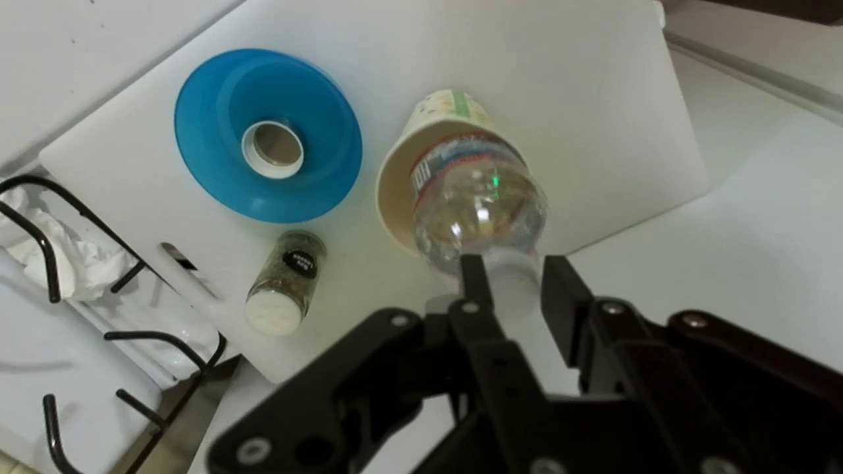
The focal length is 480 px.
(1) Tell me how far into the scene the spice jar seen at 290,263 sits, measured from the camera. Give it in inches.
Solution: 14.2
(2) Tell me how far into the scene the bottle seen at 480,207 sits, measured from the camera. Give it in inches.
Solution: 8.0
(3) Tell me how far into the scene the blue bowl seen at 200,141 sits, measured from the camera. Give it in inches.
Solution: 12.9
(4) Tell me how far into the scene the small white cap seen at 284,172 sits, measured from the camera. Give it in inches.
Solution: 14.3
